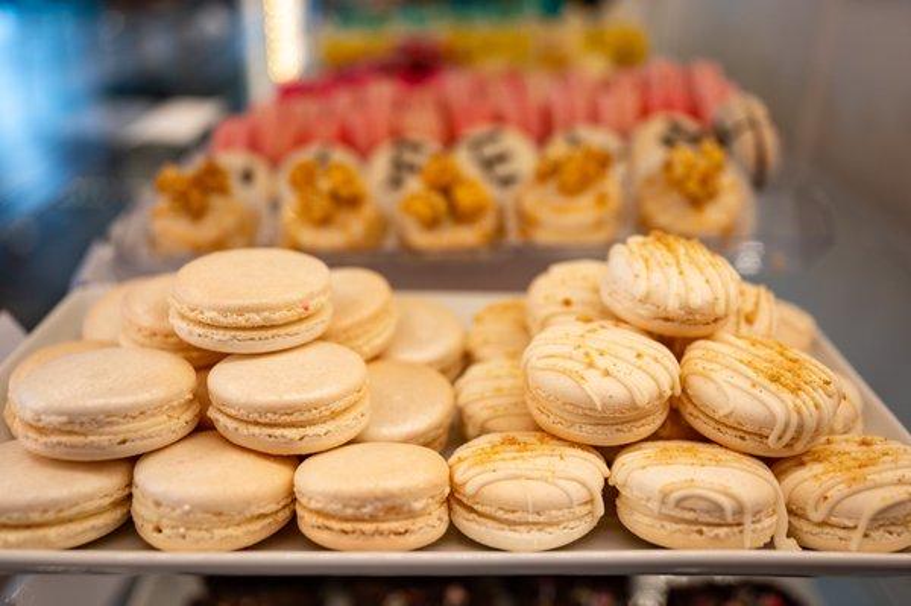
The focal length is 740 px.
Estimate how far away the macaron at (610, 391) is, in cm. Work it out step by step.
Endpoints: (524, 383), (680, 383)
Real size ≈ 4.4 cm
Apparent size = 680 - 524 = 156 px
Distance = focal length · real size / apparent size = 740 · 4.4 / 156 = 20.9 cm
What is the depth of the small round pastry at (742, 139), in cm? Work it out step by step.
Endpoints: (725, 100), (778, 171)
Real size ≈ 5.6 cm
Apparent size = √((778 - 725)² + (171 - 100)²) = 89 px
Distance = focal length · real size / apparent size = 740 · 5.6 / 89 = 46.6 cm
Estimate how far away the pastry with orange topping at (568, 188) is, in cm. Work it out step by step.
Endpoints: (515, 196), (623, 195)
Real size ≈ 5.6 cm
Apparent size = √((623 - 515)² + (196 - 195)²) = 108 px
Distance = focal length · real size / apparent size = 740 · 5.6 / 108 = 38.4 cm
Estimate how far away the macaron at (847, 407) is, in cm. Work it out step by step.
Endpoints: (838, 373), (836, 435)
Real size ≈ 2.0 cm
Apparent size = √((838 - 836)² + (435 - 373)²) = 62 px
Distance = focal length · real size / apparent size = 740 · 2.0 / 62 = 23.9 cm
